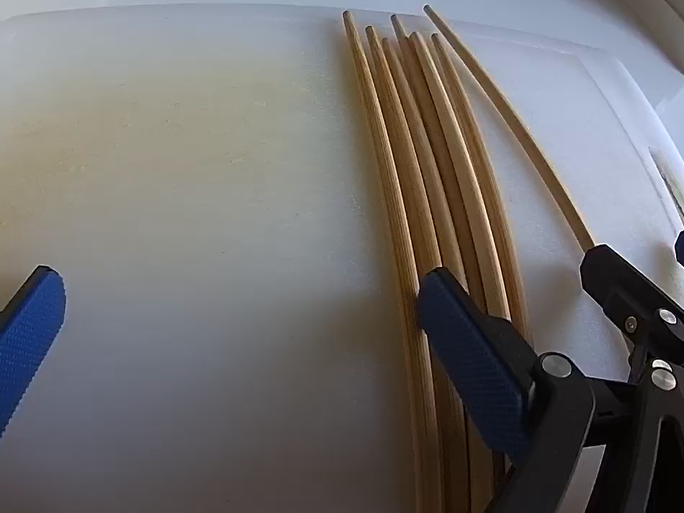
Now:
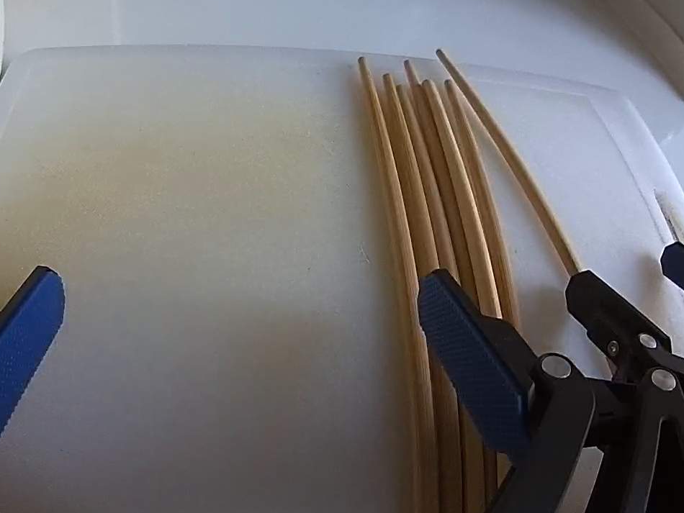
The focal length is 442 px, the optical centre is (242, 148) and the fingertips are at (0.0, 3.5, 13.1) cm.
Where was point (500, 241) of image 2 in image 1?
[498, 202]
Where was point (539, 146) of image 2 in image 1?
[531, 100]
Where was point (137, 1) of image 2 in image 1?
out of view
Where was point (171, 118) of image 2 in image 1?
[153, 72]
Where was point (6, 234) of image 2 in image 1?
out of view
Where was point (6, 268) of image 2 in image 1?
out of view
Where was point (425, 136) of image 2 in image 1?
[413, 87]
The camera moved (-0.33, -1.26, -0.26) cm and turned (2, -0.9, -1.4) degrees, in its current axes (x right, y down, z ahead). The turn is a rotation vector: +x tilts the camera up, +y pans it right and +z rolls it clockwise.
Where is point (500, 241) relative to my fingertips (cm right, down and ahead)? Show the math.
In image 1: (498, 202)
Lens distortion: too large to triangulate
Depth ~ 14.0 cm
Right of the camera ~ 9.5 cm
Down from the camera ~ 3.4 cm
Offset = (right, down, depth) - fingertips = (9.5, 3.4, 14.0) - (0.0, 3.5, 13.1) = (9.5, -0.1, 0.9) cm
If I closed now, would that point be between the fingertips? no
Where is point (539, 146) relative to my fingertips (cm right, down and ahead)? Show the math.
In image 1: (531, 100)
Lens distortion: too large to triangulate
Depth ~ 18.3 cm
Right of the camera ~ 14.7 cm
Down from the camera ~ -0.1 cm
Offset = (right, down, depth) - fingertips = (14.7, -0.1, 18.3) - (0.0, 3.5, 13.1) = (14.7, -3.6, 5.2) cm
If I closed now, would that point be between the fingertips? no
